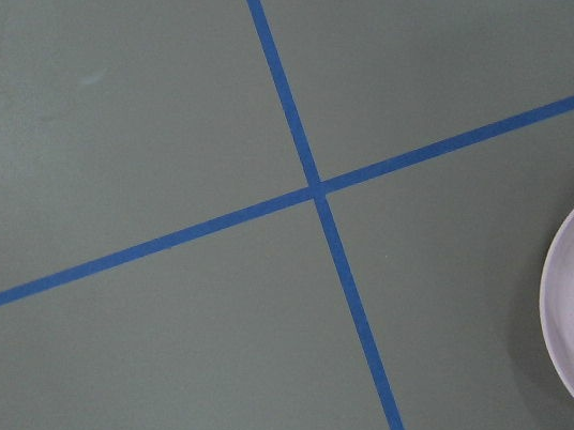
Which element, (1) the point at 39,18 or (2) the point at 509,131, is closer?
(2) the point at 509,131

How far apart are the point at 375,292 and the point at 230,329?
0.115 meters

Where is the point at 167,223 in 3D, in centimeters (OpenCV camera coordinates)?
(-9.4, 0.6, 39.5)

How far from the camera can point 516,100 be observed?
37.2cm

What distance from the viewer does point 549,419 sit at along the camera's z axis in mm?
361

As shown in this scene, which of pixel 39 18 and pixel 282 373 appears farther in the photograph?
pixel 39 18

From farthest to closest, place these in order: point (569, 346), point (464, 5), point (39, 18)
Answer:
1. point (39, 18)
2. point (464, 5)
3. point (569, 346)

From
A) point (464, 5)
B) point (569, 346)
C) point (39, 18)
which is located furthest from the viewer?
point (39, 18)

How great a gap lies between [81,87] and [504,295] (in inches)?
14.56

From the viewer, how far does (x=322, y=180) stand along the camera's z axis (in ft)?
1.262

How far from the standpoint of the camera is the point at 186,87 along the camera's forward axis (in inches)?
15.68

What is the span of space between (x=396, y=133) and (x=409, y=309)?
0.135 meters

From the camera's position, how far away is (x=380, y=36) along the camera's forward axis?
15.15 inches

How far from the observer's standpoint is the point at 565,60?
1.214 ft

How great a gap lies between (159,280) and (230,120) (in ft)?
0.454

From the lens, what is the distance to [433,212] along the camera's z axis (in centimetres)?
37.5

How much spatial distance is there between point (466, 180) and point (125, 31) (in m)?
0.296

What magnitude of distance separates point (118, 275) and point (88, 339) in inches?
2.19

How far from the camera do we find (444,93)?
0.378 meters

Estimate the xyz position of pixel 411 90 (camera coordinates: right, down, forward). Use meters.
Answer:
(0.096, -0.097, 0.381)

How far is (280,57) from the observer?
392 mm

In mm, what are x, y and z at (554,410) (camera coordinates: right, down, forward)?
(196, 143, 361)
